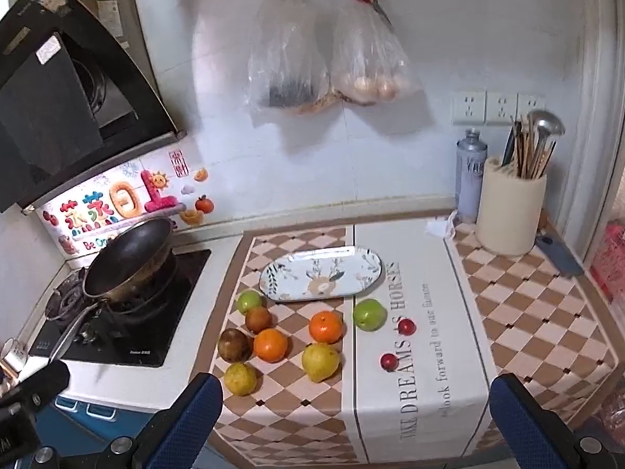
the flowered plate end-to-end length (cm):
28
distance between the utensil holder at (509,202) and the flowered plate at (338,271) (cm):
41
